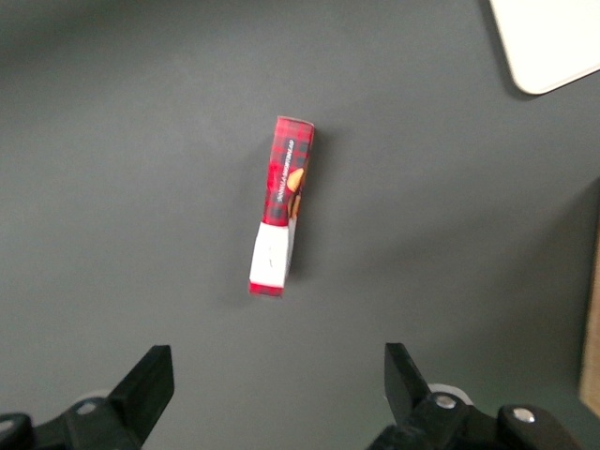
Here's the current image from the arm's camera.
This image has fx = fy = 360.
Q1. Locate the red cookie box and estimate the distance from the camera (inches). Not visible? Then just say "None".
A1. (281, 205), 15.8 inches

